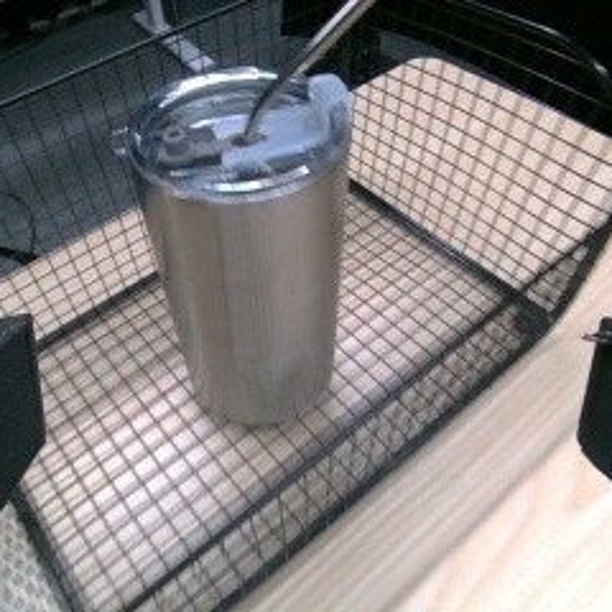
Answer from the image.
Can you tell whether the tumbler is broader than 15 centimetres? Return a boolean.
false

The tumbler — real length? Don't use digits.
eighteen centimetres

